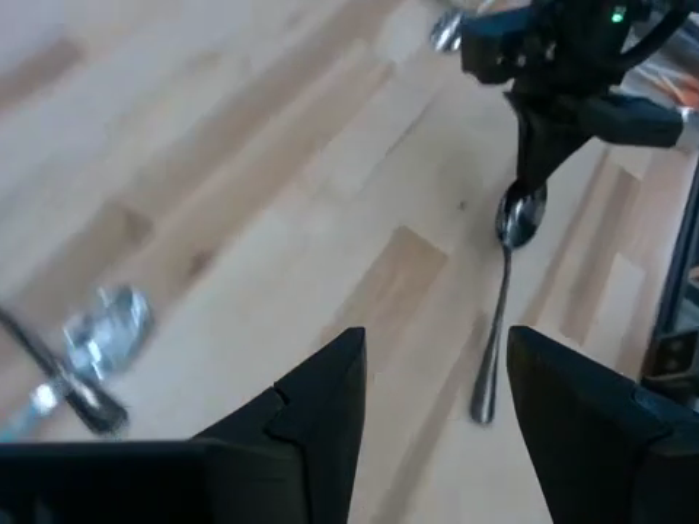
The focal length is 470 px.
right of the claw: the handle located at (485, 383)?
yes
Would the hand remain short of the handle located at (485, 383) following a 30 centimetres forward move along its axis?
no
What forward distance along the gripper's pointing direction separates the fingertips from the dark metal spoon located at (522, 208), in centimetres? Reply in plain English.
The approach depth from the fingertips to the dark metal spoon located at (522, 208) is about 28.0 centimetres.
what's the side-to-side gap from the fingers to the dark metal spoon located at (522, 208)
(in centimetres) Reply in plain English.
The horizontal offset in the image from the tool tip to the dark metal spoon located at (522, 208) is 9.2 centimetres to the right.
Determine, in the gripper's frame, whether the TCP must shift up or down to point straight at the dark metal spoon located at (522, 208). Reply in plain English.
To aim directly at the dark metal spoon located at (522, 208), the end effector must shift, in its own frame, down.
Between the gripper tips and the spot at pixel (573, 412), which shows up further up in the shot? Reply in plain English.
In the shot, the gripper tips appear further up.
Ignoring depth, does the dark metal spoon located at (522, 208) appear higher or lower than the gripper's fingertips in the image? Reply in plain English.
The dark metal spoon located at (522, 208) is higher in the image.
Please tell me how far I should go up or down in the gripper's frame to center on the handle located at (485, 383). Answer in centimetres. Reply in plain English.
The gripper's vertical error to the handle located at (485, 383), expressed in its own frame, is 14.3 centimetres down.
